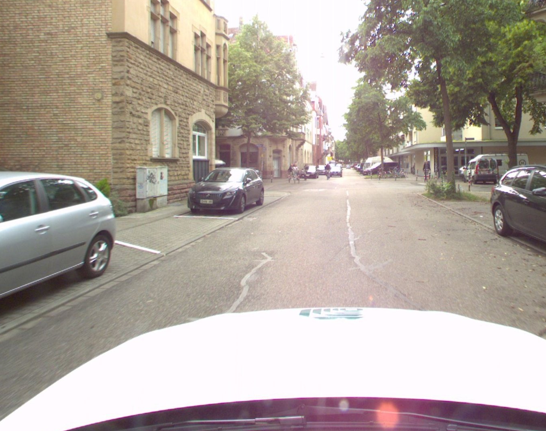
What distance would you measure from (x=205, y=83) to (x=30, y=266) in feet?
50.2

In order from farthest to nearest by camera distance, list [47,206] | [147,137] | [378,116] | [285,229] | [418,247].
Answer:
[378,116], [147,137], [285,229], [418,247], [47,206]

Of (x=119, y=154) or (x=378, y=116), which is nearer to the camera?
(x=119, y=154)

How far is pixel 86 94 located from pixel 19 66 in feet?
7.62

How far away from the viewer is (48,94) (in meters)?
12.6

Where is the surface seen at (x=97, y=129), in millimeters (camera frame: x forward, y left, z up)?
(12446, 5223, 2640)

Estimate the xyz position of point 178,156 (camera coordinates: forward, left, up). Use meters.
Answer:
(15.92, 3.65, 2.38)

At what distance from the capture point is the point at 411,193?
711 inches

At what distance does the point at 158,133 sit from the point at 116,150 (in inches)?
98.4

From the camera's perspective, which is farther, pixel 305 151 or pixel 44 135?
pixel 305 151

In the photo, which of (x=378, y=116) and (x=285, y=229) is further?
(x=378, y=116)

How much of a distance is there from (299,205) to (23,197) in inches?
414

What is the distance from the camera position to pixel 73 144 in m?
12.6

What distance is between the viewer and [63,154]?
42.0ft

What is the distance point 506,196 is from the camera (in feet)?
23.8

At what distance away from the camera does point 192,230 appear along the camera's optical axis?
9.76m

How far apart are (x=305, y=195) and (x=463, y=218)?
9.93m

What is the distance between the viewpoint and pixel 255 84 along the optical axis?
101ft

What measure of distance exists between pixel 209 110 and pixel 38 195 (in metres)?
14.8

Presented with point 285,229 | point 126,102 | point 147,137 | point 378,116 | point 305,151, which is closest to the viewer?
point 285,229

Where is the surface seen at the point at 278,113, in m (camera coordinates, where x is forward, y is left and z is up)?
(33.02, -0.58, 8.65)

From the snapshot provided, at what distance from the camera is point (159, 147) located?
14719mm

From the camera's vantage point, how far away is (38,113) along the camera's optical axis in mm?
12757
